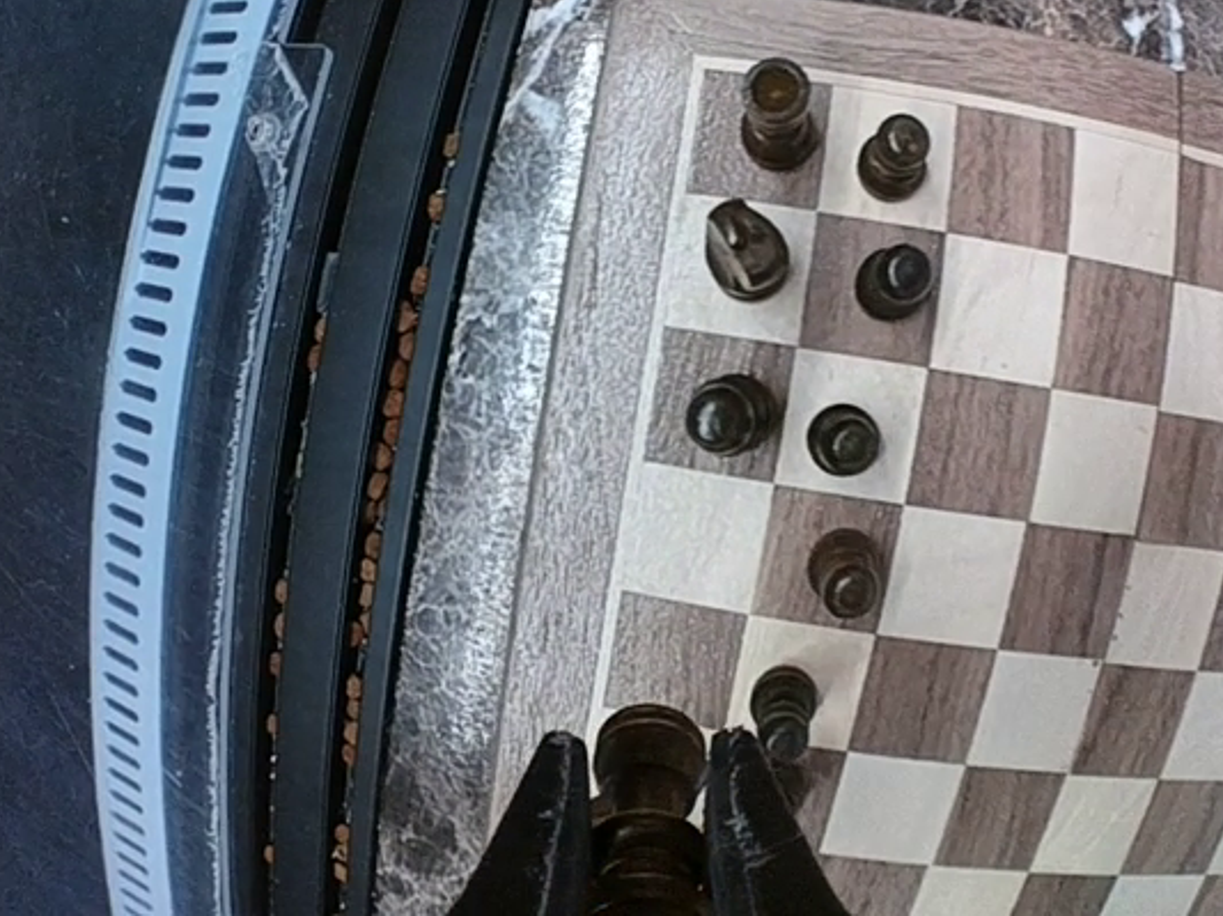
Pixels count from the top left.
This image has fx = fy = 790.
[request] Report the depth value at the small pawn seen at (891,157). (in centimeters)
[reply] 14 centimeters
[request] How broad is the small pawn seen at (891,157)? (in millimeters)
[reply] 13 millimeters
